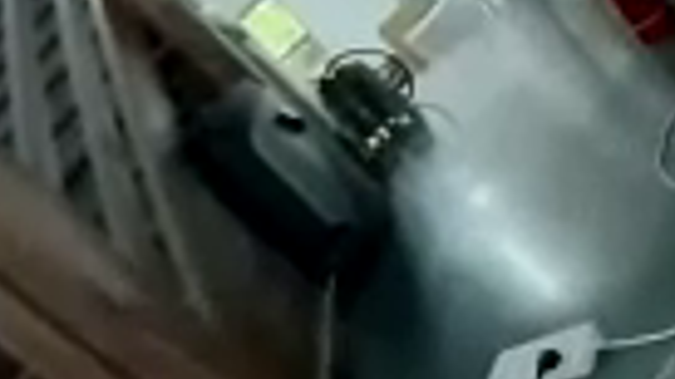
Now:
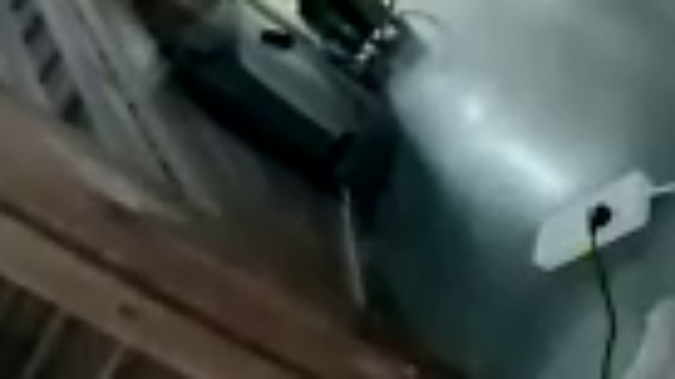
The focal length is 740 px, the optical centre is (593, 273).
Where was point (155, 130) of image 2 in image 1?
[156, 201]
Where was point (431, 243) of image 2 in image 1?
[400, 345]
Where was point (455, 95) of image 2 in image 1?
[454, 195]
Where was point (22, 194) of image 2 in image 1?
[18, 270]
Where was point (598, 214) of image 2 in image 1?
[547, 357]
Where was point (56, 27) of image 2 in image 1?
[79, 84]
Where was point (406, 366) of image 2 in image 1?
out of view
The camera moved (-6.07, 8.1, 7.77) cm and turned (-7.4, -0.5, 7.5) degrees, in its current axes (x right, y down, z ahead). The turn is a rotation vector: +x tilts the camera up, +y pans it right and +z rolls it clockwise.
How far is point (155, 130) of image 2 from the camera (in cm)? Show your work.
Match in image 1: (156, 201)
Lens distortion: too large to triangulate
Estimated depth ≈ 150.2 cm
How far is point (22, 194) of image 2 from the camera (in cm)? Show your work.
Match in image 1: (18, 270)
Lens distortion: too large to triangulate
Estimated depth ≈ 74.0 cm
